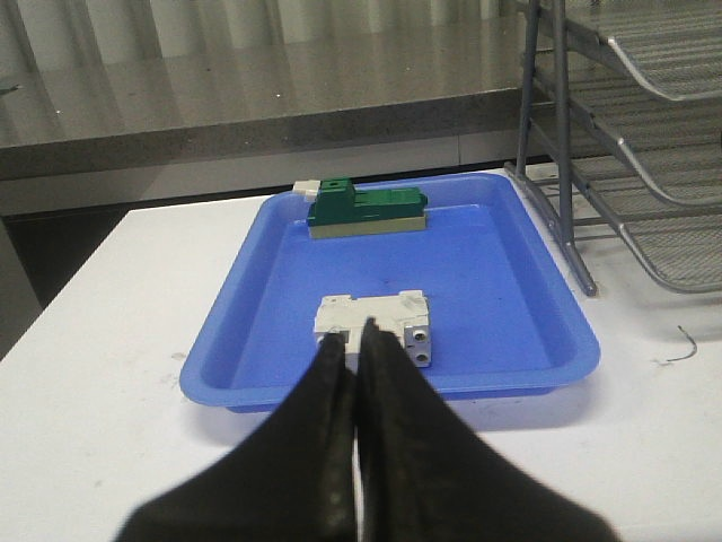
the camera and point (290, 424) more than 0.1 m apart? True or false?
False.
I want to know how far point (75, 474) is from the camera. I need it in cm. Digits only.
33.1
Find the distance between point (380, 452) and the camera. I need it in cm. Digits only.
8.2
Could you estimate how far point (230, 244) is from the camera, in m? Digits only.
0.580
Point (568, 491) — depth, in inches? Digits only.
11.1
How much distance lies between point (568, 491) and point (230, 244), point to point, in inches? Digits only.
15.9
